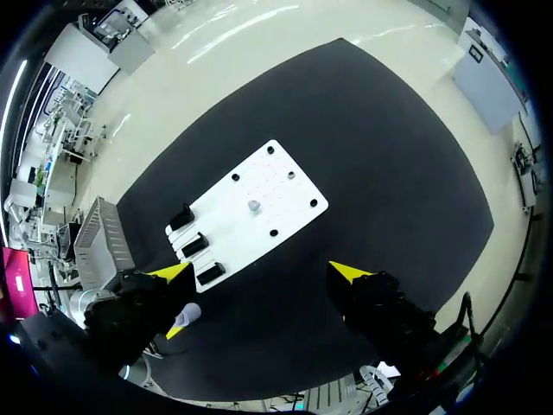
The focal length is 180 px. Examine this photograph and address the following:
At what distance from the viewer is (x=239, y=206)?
32.2 centimetres

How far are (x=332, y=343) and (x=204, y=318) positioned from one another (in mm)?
255

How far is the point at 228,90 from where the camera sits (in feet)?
1.48

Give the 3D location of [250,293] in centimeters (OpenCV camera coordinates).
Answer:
(-2.8, 16.2, 29.5)

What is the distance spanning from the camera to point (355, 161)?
0.951ft

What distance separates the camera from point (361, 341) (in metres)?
0.23

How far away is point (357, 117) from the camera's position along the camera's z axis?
0.988ft

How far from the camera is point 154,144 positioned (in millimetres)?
494

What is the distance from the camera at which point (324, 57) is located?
13.64 inches

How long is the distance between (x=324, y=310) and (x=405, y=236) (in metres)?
0.19

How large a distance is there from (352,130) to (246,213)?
252 mm

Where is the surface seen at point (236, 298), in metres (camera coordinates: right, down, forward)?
(-0.054, 0.177, 0.298)

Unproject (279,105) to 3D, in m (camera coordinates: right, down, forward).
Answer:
(0.028, -0.204, 0.346)

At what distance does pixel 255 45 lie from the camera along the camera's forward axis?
1.525 ft

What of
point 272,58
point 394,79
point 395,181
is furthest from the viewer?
point 272,58

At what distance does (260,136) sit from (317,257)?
9.69 inches

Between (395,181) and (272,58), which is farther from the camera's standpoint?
(272,58)

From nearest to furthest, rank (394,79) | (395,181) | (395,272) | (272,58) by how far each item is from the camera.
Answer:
(395,272)
(395,181)
(394,79)
(272,58)

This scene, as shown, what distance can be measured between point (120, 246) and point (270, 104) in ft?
1.70

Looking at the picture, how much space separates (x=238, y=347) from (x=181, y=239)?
252 millimetres

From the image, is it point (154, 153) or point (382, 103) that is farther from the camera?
point (154, 153)

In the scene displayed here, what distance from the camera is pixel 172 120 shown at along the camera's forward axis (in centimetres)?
49.6

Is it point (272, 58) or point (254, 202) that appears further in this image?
point (272, 58)
